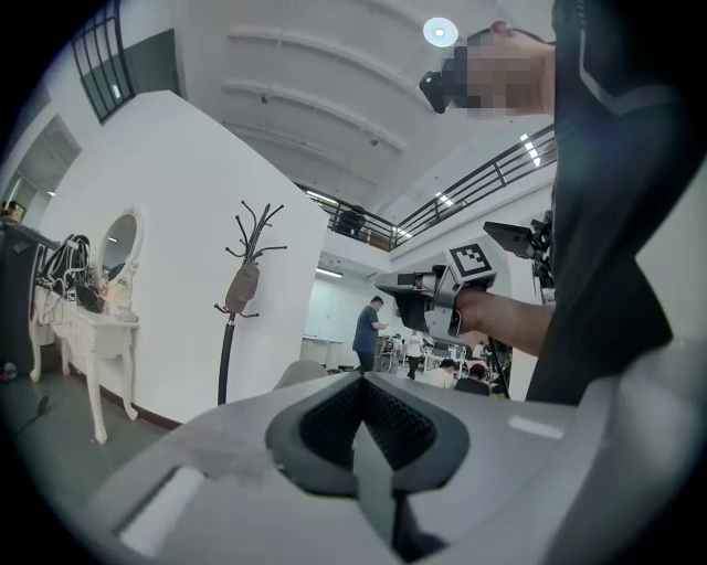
At what distance from the camera does the surface at (231, 213) appear?
[A] 2.42 metres
[B] 1.10 metres
[C] 5.29 metres
B
For this image, is the camera closer to the surface at (386, 215) or not, when compared with the surface at (351, 255)?
[A] Yes
[B] No
B
How far does the surface at (351, 255) sit from the surface at (297, 322)?
[A] 2.28 metres
[B] 1.09 metres
[C] 4.78 metres
A
What's the depth to the surface at (335, 340)?
[A] 2.43 metres
[B] 6.79 metres
[C] 4.07 metres
C
How far back from the lens is the surface at (297, 322)?
[A] 2.43 metres
[B] 1.20 metres
[C] 1.71 metres
[D] 0.85 metres
B
